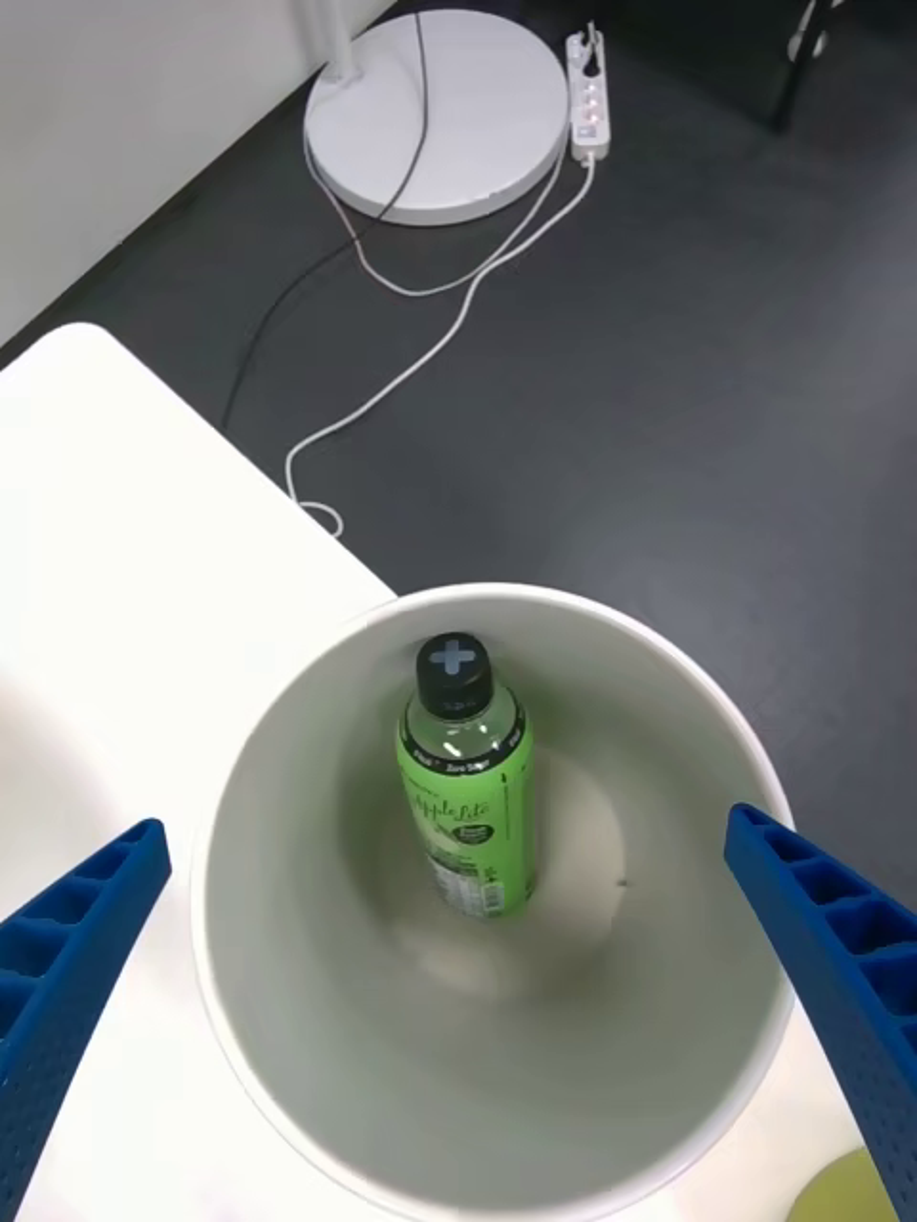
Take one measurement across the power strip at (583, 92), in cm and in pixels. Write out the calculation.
Physical size: about 7.6 cm
Endpoints: (570, 93), (606, 91)
Size in the image = sqrt((606 - 570)^2 + (93 - 91)^2) = 36 px
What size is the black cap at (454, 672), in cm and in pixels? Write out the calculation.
Physical size: about 3.5 cm
Endpoints: (454, 632), (454, 718)
Size in the image = 718 - 632 = 86 px
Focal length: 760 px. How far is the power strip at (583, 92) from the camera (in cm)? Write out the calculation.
Depth = focal length * physical size / size in the image = 760 * 7.6 / 36 = 160.4 cm
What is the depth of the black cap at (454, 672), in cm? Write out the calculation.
Depth = focal length * physical size / size in the image = 760 * 3.5 / 86 = 30.9 cm
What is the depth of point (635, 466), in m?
1.325
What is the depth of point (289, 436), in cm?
141.7
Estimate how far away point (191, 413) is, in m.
0.588
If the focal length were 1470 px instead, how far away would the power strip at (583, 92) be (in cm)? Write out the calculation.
Depth = focal length * physical size / size in the image = 1470 * 7.6 / 36 = 310.3 cm
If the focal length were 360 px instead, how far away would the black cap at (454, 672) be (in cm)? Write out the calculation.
Depth = focal length * physical size / size in the image = 360 * 3.5 / 86 = 14.7 cm
